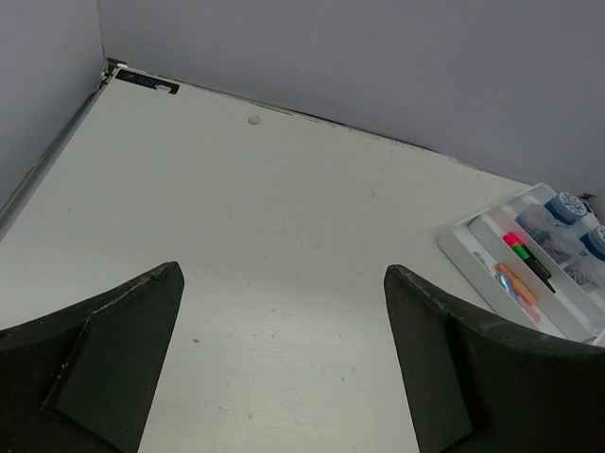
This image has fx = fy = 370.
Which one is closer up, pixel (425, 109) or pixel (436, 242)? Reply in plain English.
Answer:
Pixel (436, 242) is the nearer one.
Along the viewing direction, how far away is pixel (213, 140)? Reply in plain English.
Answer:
Around 0.645 meters.
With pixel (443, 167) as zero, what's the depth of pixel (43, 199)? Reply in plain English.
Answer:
Close to -0.315 meters.
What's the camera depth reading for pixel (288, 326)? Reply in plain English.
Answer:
Maybe 0.482 meters.
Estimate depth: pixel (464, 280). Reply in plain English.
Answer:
Roughly 0.620 meters.
